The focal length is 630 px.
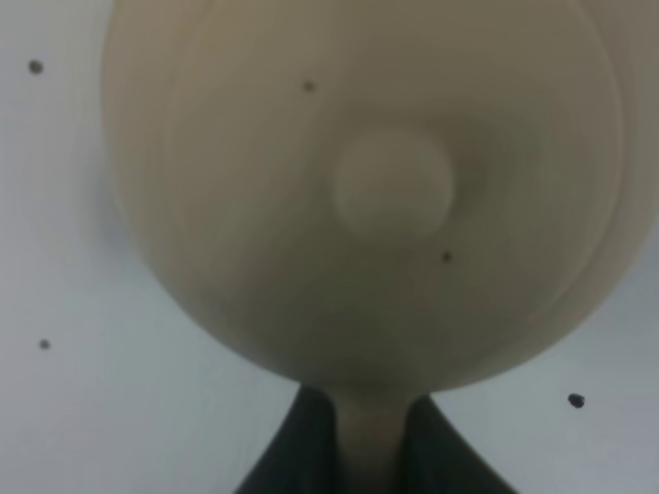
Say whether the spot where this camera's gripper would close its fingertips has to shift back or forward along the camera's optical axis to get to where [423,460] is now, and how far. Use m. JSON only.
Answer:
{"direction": "back", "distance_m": 0.034}

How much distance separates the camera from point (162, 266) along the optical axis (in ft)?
0.49

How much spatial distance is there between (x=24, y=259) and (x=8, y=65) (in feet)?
0.15

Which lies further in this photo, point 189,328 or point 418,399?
point 189,328

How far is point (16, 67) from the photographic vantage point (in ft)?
0.47

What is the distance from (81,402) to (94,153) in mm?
68

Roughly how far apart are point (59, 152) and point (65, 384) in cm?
6.2

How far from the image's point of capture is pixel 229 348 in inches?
6.28

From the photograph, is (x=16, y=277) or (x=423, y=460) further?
(x=16, y=277)

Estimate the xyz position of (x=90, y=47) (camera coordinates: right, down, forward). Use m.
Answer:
(-0.054, -0.044, 0.140)

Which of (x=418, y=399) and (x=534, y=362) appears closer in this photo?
(x=418, y=399)

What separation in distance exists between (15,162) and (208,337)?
6.2 cm

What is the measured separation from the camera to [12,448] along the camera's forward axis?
6.84 inches

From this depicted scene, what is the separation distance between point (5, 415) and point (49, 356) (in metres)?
0.02

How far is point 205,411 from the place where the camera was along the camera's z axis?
0.551 feet

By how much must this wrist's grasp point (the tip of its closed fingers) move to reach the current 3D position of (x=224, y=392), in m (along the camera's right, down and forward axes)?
(-0.031, 0.008, 0.046)

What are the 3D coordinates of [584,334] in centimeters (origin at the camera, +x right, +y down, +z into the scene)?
(6.3, 2.2, 15.9)

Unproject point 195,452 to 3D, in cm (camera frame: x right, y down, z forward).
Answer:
(-3.7, 5.6, 17.2)

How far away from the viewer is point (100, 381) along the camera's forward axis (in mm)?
166

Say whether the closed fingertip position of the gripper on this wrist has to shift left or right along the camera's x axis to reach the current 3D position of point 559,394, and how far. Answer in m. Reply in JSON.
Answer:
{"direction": "right", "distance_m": 0.057}

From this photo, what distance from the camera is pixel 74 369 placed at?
0.17 m

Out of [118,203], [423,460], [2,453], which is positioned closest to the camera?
[423,460]

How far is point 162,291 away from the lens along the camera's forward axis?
15.7 centimetres

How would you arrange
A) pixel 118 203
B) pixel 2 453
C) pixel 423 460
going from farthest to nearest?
pixel 2 453
pixel 118 203
pixel 423 460

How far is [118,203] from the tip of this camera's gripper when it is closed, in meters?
0.07

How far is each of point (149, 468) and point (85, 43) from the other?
0.366 ft

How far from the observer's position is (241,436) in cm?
17.0
